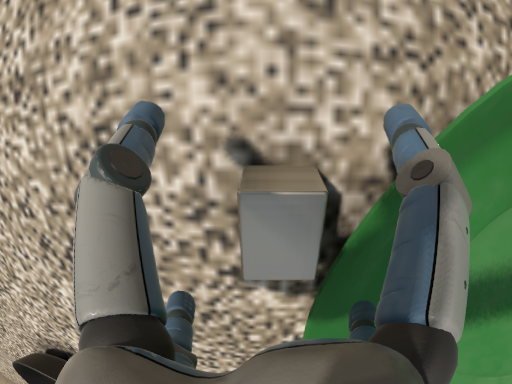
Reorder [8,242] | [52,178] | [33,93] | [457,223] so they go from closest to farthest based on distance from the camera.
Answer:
[457,223] → [33,93] → [52,178] → [8,242]

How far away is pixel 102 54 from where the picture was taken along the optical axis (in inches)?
6.94

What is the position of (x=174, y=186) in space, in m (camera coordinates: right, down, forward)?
(-0.072, -0.005, 0.226)

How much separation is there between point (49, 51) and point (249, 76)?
7.63 inches

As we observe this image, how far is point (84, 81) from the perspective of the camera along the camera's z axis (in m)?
0.19

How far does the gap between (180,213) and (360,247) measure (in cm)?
15.8

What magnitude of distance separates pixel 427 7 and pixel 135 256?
25.3 centimetres

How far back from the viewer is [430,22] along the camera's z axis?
15.4cm

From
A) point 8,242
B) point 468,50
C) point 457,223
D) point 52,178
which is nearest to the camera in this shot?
point 457,223

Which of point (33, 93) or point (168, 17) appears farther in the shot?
point (33, 93)

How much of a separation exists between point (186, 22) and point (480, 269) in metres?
0.39

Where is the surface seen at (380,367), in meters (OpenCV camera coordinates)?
(0.016, 0.022, 0.026)

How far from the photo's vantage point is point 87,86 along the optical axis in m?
0.19

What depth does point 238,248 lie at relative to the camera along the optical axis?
0.25 meters

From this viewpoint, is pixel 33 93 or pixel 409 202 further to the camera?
pixel 33 93

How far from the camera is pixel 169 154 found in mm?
214

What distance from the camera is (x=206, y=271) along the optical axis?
0.27 metres

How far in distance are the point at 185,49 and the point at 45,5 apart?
16.3 centimetres

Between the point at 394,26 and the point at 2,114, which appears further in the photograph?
the point at 2,114

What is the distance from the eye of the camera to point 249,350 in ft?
1.10

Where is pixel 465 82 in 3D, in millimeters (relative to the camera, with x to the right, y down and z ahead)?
(186, -97, 171)

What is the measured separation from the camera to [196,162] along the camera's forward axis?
216mm

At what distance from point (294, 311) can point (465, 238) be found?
27.1 centimetres
